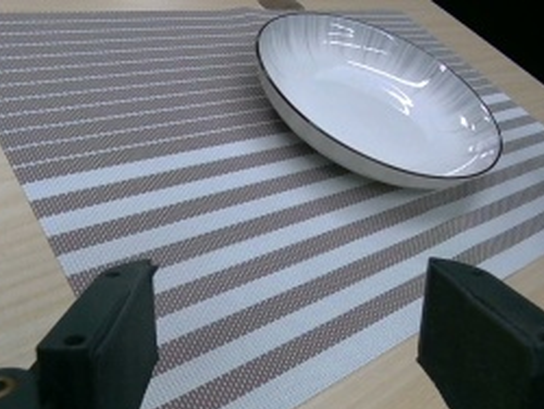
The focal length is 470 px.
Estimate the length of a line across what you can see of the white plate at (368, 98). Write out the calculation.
Actual size ≈ 17.5 cm
Edge pixels: (258, 39), (488, 166)
Size in the image = √((488 - 258)² + (166 - 39)²) = 263 px
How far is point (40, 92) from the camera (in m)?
0.27
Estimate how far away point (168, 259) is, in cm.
22.1
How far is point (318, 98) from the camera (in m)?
0.34
